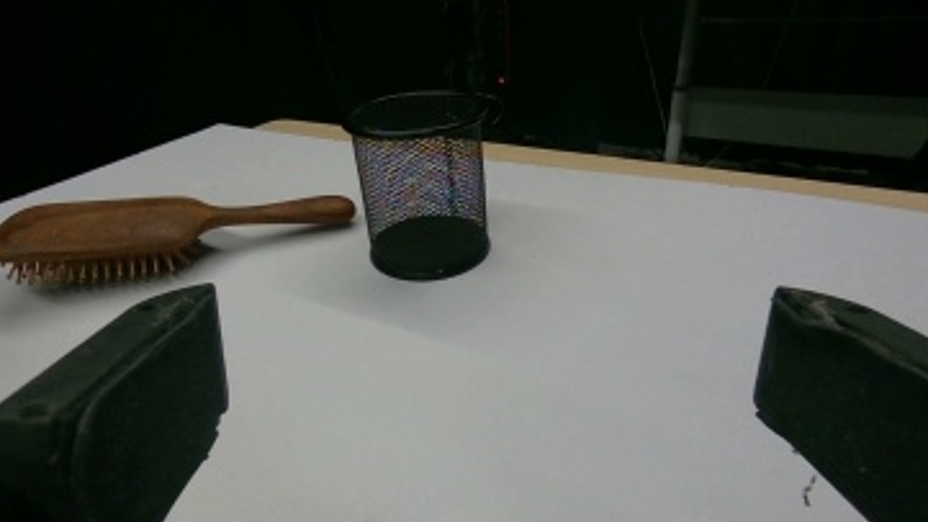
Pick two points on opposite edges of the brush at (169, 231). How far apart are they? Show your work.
Real size ≈ 5.3 cm
Endpoints: (167, 196), (172, 270)
Size in pixels = √((172 − 167)² + (270 − 196)²) = 74 px
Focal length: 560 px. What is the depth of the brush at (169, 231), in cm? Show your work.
Distance from the camera = focal length × real size / size in pixels = 560 × 5.3 / 74 = 40.1 cm
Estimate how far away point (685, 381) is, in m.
0.260
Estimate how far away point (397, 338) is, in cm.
30.9
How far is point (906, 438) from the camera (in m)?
0.066
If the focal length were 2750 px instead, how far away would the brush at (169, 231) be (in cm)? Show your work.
Distance from the camera = focal length × real size / size in pixels = 2750 × 5.3 / 74 = 197.0 cm
